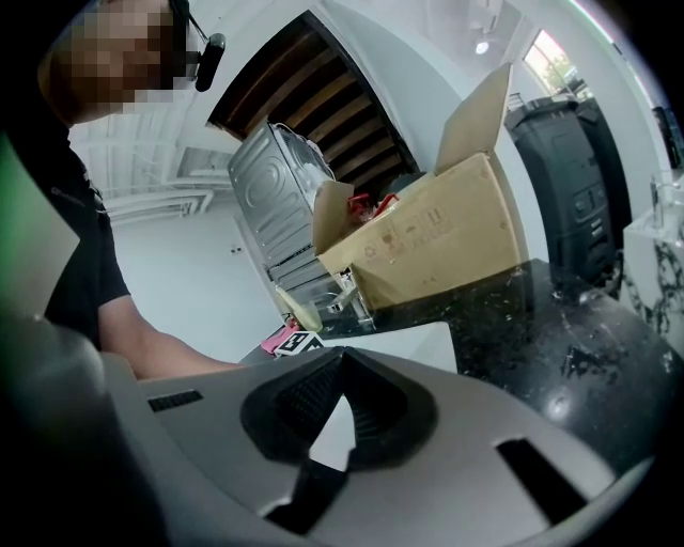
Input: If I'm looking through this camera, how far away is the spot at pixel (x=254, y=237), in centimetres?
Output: 94.8
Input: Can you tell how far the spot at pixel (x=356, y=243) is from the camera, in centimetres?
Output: 42.6
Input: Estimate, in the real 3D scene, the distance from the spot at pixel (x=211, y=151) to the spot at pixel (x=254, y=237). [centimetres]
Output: 160.3
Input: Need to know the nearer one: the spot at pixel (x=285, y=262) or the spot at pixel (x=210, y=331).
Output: spot at pixel (x=285, y=262)
